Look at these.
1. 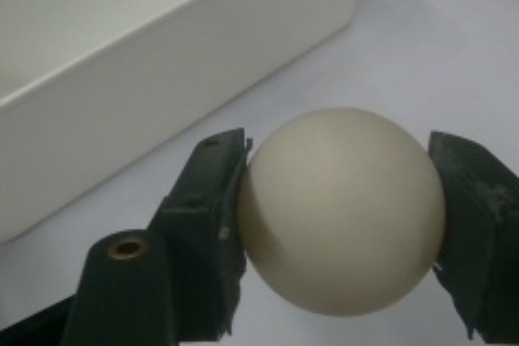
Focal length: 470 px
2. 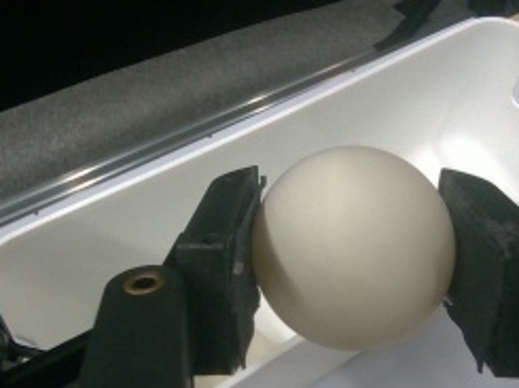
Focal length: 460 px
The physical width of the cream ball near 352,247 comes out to 4 cm.
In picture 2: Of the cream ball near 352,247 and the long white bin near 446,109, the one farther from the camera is the long white bin.
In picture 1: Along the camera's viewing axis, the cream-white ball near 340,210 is 8 cm out.
